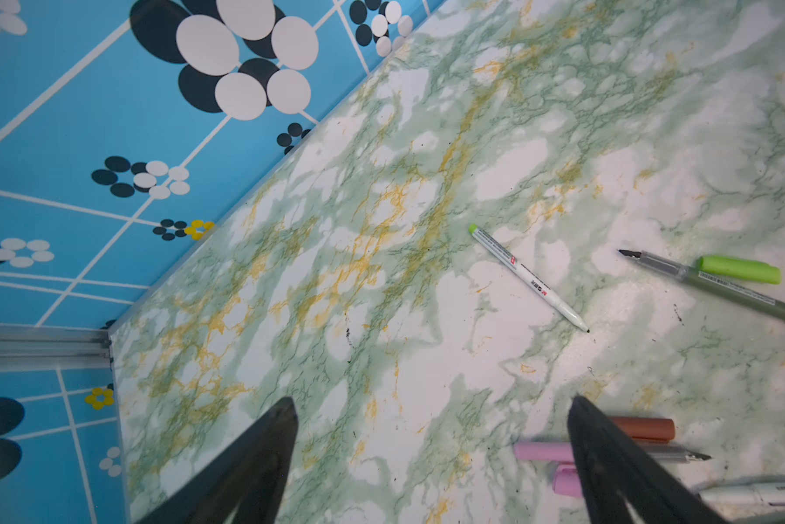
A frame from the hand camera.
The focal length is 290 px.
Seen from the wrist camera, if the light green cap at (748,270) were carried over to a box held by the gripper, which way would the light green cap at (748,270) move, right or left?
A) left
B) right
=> A)
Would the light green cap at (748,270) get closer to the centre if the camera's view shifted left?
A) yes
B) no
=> B)
